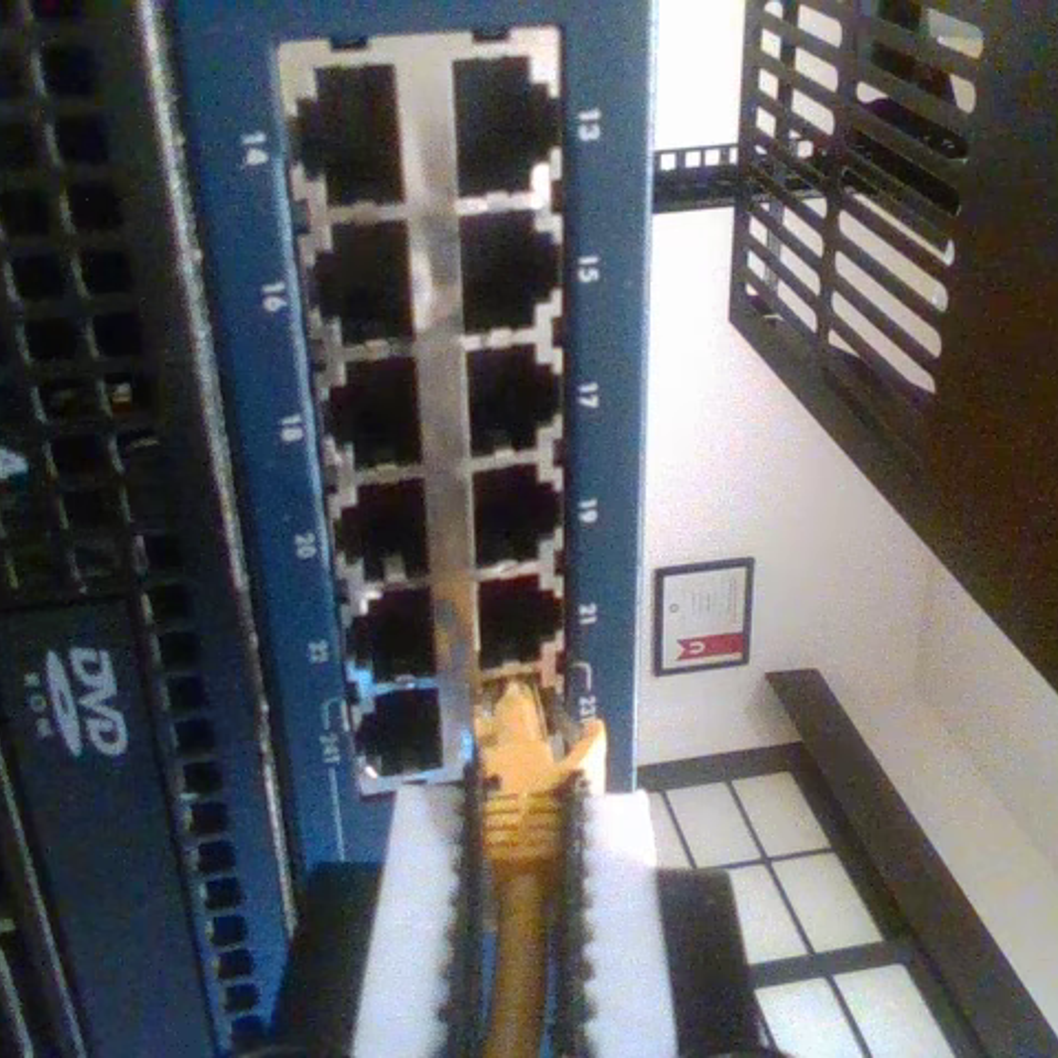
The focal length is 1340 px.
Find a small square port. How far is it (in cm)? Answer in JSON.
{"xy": [397, 737], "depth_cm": 16.0}
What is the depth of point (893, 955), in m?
3.017
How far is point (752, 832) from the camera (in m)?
3.441
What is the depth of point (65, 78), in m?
0.107
